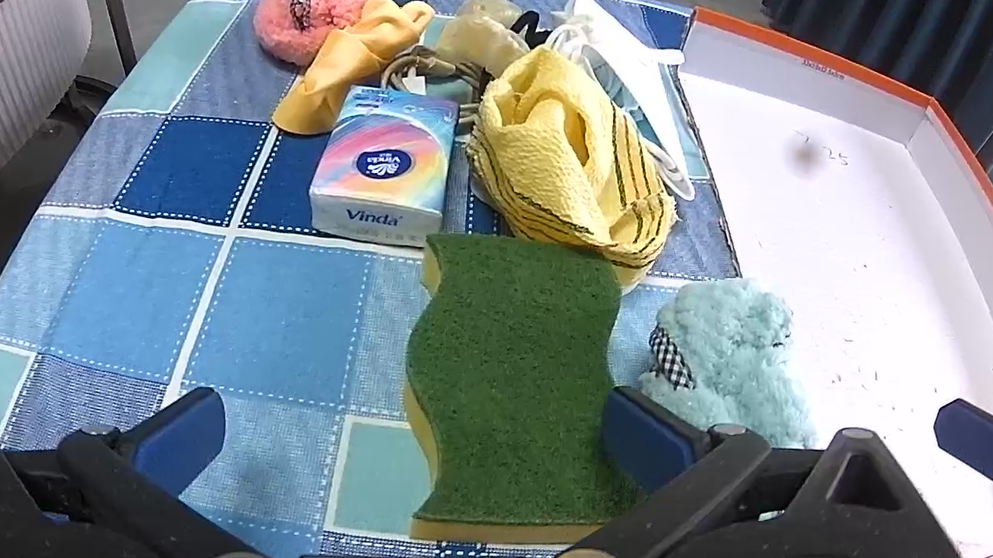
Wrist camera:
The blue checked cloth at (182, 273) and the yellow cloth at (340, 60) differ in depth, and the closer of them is the blue checked cloth.
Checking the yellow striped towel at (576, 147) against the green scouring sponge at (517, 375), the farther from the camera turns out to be the yellow striped towel.
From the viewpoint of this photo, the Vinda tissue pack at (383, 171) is 0.203m away.
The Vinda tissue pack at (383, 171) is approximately 0.045m in width.
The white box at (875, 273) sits 0.224m from the camera.
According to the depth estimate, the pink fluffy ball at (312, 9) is 0.258m from the camera.
